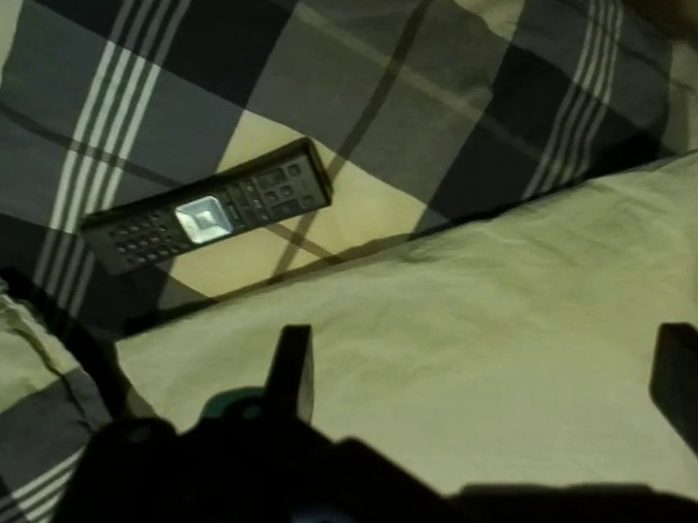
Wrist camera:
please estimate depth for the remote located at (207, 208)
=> 47.4 cm
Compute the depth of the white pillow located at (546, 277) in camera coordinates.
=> 46.5 cm
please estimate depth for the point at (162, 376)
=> 52.7 cm
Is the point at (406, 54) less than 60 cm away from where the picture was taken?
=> Yes
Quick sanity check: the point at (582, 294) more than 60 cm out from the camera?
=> No
